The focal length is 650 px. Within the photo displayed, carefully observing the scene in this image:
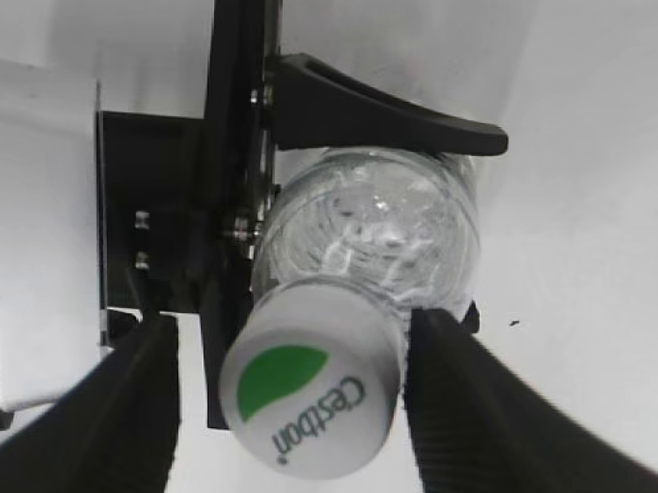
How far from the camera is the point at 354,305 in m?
0.116

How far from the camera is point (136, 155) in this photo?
0.589 ft

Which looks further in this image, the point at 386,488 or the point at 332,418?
the point at 386,488

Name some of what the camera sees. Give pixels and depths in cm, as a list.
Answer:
- bottle shoulder (370, 229): 16.4 cm

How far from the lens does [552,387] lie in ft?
0.946

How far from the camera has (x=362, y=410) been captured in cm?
10.8

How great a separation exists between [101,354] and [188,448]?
0.718ft

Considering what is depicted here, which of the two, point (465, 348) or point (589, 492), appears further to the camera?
point (465, 348)

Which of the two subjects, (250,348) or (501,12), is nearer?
(250,348)

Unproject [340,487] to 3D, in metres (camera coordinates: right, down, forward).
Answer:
(0.005, 0.119, 0.329)

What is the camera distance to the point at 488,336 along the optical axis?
288 mm

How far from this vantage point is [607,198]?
0.259m

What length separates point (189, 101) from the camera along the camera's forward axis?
0.928 ft

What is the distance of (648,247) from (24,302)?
0.748 feet

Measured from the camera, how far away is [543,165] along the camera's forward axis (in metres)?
0.260

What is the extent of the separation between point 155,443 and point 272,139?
0.111 m

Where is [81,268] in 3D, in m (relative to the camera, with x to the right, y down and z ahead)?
(-0.051, 0.005, 0.132)

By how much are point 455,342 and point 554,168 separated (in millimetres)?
177
